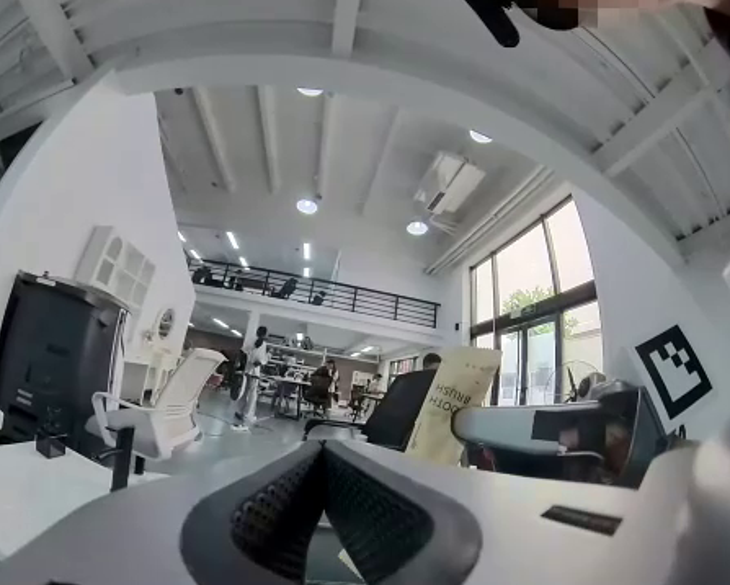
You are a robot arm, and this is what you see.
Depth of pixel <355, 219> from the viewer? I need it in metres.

About 7.26 metres

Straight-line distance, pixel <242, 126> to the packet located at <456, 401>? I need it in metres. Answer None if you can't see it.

About 6.98 metres

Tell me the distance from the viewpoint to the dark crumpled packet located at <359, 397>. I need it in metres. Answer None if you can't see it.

None

